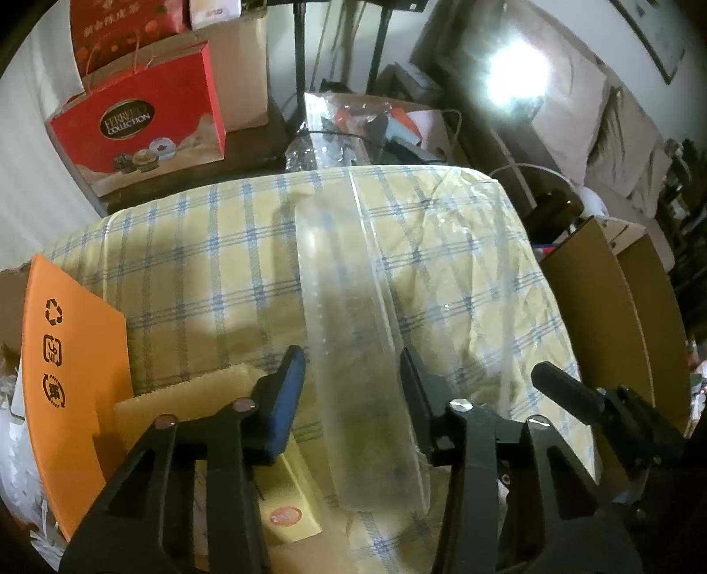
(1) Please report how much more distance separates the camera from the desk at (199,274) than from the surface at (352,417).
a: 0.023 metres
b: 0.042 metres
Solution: a
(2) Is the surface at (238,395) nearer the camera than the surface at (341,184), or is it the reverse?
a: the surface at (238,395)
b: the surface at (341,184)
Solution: a
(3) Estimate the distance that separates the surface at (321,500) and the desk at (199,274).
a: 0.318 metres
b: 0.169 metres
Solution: b
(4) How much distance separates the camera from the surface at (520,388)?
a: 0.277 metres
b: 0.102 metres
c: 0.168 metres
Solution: c
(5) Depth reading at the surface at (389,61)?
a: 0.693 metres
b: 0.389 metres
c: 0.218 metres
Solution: a
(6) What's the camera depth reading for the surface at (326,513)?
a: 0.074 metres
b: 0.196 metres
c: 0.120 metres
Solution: c
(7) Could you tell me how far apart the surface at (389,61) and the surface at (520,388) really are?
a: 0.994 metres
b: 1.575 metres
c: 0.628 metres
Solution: a
